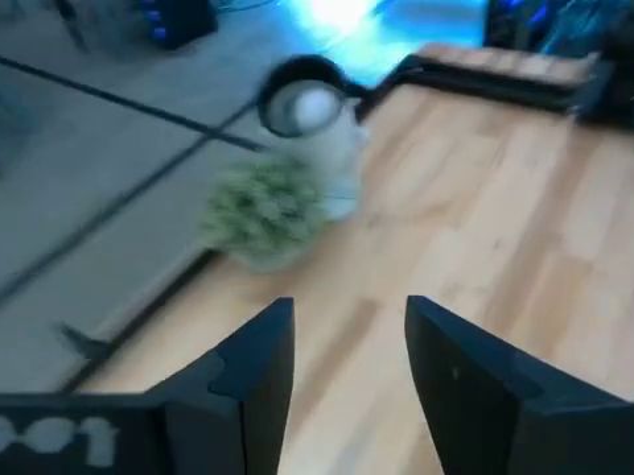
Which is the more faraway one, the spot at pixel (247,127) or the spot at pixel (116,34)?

The spot at pixel (116,34).

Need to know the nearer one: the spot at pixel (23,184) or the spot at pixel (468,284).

The spot at pixel (468,284).

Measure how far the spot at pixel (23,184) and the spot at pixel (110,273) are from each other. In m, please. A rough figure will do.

1.1 metres.

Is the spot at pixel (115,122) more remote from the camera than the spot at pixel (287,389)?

Yes.

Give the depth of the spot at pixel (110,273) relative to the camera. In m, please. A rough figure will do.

1.8 metres.

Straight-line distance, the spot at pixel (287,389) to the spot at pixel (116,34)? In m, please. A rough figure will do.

4.0 metres.

